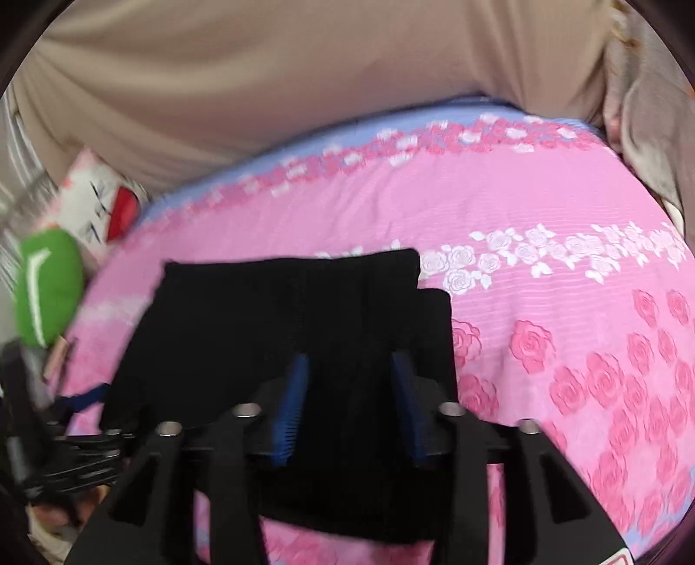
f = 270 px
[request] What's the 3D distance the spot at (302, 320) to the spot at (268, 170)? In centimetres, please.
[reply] 39.9 cm
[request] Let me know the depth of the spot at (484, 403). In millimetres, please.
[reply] 141 mm
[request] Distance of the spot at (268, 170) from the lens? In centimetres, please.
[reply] 46.6 cm
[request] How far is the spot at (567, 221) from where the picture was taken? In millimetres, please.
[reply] 197 mm
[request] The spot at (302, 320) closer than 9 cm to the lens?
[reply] no
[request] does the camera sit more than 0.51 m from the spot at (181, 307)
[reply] no
